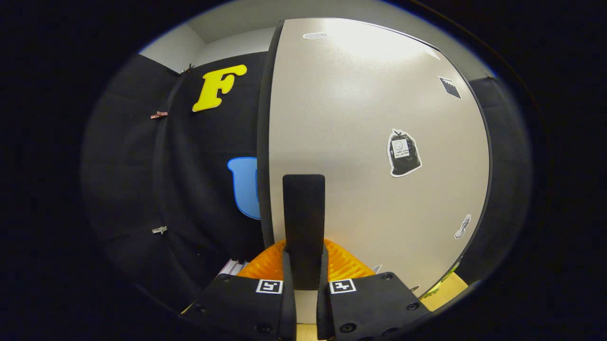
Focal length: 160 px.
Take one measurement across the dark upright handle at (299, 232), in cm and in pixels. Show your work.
Physical span ≈ 3.0 cm
Edge pixels: (285, 232), (324, 232)
Span in pixels = 324 - 285 = 39 px
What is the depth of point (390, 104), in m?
0.133
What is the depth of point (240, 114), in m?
0.567
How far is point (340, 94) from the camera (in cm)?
13.5
